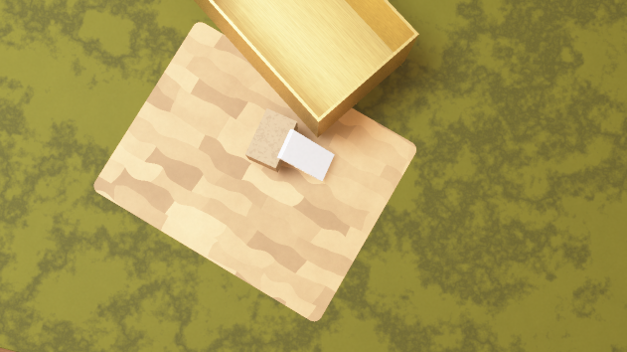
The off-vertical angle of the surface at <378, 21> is 0 deg.
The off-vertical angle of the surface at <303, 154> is 51 deg.
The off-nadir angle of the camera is 6 deg.
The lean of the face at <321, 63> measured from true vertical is 90 deg.
